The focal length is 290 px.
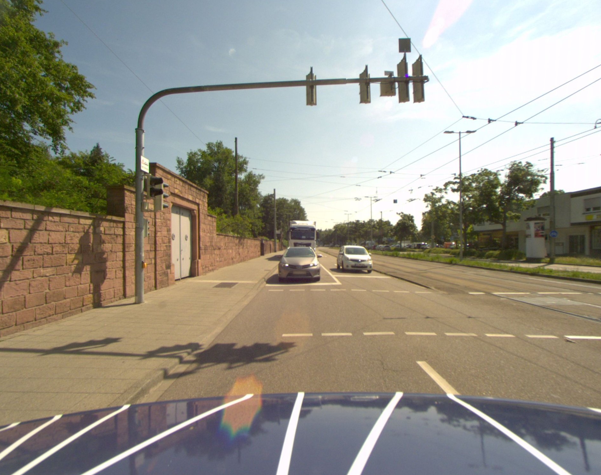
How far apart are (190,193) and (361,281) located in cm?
814

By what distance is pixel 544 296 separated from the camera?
29.8ft

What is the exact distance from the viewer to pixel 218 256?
625 inches

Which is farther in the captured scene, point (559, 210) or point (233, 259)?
point (559, 210)

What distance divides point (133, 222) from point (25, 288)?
3.45 metres

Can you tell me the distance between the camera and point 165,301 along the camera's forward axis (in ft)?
26.5

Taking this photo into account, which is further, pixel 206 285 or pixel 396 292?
pixel 206 285

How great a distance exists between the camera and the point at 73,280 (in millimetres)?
5911

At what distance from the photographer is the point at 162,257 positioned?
9420 millimetres

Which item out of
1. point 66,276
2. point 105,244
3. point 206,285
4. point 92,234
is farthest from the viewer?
point 206,285

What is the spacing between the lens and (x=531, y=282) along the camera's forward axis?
12401mm

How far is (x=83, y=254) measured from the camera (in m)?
6.18

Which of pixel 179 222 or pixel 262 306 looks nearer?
pixel 262 306

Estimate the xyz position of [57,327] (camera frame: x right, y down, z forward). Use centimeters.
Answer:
(-462, 171, 547)

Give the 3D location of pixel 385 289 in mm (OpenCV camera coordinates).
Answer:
(3140, 1910, 10645)

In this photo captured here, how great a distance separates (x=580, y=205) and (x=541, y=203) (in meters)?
4.90

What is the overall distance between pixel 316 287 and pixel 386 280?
435 centimetres

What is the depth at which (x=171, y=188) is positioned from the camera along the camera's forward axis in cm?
1022

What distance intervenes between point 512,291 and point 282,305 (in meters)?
8.46

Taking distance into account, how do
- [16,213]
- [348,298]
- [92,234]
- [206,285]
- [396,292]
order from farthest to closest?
1. [206,285]
2. [396,292]
3. [348,298]
4. [92,234]
5. [16,213]

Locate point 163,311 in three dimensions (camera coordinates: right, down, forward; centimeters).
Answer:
(-332, 180, 700)

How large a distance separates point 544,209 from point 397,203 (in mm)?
22551

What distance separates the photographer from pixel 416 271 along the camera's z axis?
1782 centimetres
